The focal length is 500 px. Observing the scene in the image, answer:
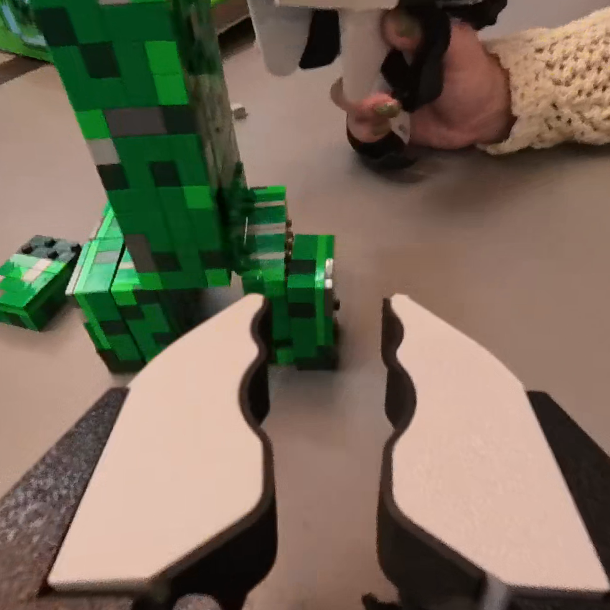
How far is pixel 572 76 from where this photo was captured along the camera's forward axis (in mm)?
298

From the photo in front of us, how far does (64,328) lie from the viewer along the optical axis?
0.804 ft

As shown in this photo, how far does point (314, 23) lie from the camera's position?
284 mm

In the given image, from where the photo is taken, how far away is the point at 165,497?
0.072 meters
